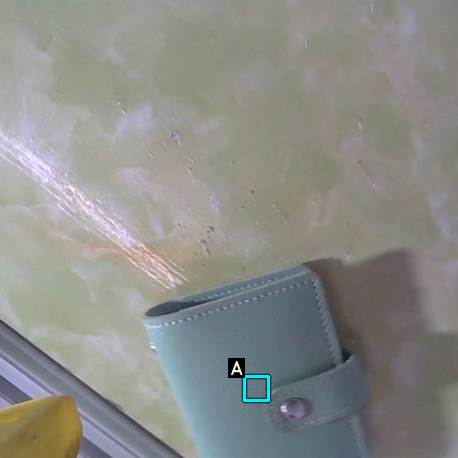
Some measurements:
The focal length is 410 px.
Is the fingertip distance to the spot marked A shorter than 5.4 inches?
Yes.
